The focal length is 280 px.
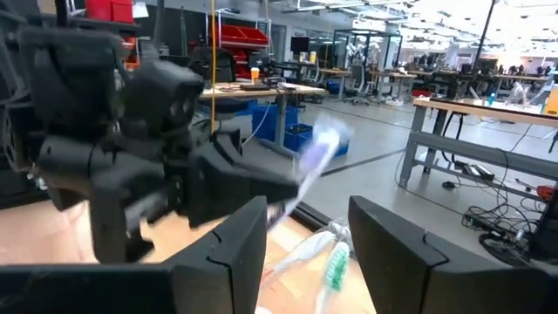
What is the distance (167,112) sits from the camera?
0.20 metres

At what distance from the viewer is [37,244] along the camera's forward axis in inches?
15.10

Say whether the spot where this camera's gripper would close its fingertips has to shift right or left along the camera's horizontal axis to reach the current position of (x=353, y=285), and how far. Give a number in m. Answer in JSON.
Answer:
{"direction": "right", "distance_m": 0.083}

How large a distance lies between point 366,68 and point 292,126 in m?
3.24

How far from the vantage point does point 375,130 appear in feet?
14.59

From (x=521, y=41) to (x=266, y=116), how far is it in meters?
4.38

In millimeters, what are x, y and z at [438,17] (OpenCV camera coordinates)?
(2966, -2653, 5232)

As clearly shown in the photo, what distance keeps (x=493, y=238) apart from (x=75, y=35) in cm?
248.1

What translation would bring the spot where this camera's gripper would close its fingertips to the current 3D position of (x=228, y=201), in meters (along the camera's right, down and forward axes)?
(-0.048, 0.012, 0.095)

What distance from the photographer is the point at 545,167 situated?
1.85 m

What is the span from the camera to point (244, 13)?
16.945ft

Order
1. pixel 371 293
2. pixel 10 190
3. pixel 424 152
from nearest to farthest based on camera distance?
1. pixel 371 293
2. pixel 10 190
3. pixel 424 152

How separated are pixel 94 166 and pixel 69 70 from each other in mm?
70

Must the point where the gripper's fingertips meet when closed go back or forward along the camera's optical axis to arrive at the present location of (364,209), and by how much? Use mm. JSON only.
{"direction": "back", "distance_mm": 19}

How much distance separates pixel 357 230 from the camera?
0.10 metres

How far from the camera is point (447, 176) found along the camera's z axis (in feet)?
9.80

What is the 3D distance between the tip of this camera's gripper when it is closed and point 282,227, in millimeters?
369

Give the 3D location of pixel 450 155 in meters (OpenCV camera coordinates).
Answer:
(1.679, -0.026, 2.758)

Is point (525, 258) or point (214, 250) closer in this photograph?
point (214, 250)

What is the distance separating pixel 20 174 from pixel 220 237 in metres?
0.57

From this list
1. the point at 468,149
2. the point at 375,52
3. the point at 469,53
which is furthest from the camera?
the point at 375,52

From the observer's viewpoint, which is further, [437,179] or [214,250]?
[437,179]

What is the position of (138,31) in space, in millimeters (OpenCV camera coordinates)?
(-953, -848, 1872)

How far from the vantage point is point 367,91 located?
19.484 ft

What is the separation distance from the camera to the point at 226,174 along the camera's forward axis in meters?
0.20

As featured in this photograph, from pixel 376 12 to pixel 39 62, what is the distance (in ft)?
21.30

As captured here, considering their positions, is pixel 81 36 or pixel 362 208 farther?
pixel 81 36
